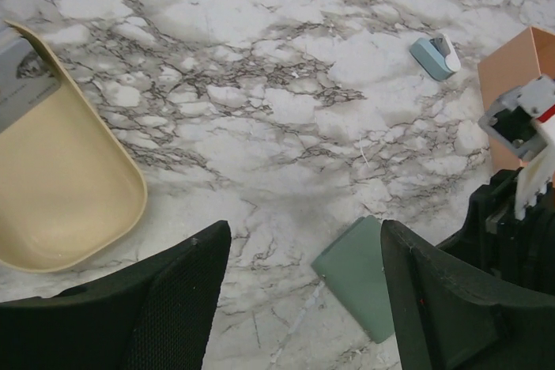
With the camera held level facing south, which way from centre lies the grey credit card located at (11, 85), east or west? East
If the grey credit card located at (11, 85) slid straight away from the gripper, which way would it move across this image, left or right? Left
